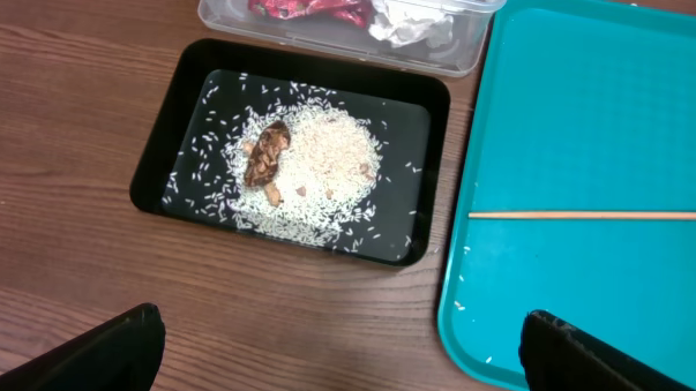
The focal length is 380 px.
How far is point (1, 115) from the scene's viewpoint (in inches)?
15.71

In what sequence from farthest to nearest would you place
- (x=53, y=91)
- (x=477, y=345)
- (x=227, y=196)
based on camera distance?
(x=53, y=91), (x=227, y=196), (x=477, y=345)

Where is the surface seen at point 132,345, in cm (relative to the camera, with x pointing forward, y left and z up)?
(8.2, 4.7, -3.3)

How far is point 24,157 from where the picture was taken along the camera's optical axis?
385 millimetres

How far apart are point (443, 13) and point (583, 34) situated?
18.6 cm

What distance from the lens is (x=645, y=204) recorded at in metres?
0.358

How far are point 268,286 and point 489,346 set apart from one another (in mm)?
203

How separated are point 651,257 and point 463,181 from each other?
0.184m

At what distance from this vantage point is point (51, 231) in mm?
363

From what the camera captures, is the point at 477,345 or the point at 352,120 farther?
the point at 352,120

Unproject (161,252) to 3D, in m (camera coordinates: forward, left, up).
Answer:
(0.355, 0.178, -0.054)

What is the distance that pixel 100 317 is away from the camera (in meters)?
0.340

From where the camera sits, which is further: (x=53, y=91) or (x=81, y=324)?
(x=53, y=91)

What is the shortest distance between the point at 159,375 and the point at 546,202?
388 mm

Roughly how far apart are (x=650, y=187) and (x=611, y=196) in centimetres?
4.1

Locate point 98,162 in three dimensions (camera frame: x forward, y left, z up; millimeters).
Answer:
(382, 258, 35)

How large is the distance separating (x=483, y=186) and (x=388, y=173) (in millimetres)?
93

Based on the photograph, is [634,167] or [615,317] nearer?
[615,317]

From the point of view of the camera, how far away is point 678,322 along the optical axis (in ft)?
1.080

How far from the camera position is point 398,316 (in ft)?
1.102

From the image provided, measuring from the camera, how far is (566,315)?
332mm

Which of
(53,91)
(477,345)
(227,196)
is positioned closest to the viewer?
(477,345)

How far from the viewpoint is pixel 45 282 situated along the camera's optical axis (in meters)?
0.350
